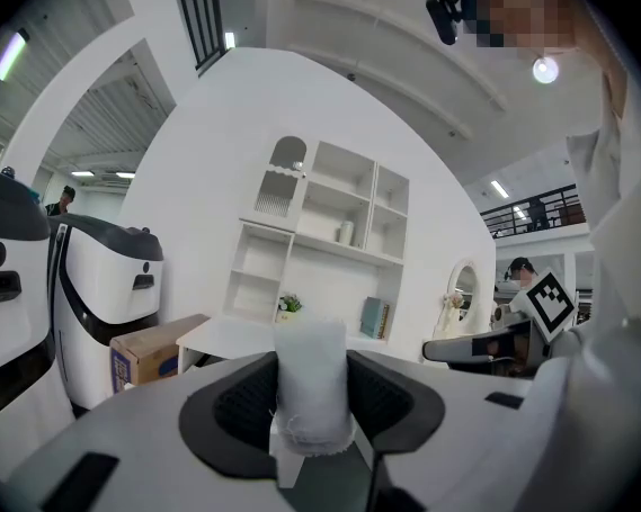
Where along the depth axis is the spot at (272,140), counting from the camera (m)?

I'd say 0.899 m.

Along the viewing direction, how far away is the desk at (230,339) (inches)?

The depth is 20.7 in.

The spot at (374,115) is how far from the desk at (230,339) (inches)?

approx 87.2 in

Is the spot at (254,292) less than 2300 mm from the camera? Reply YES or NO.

YES

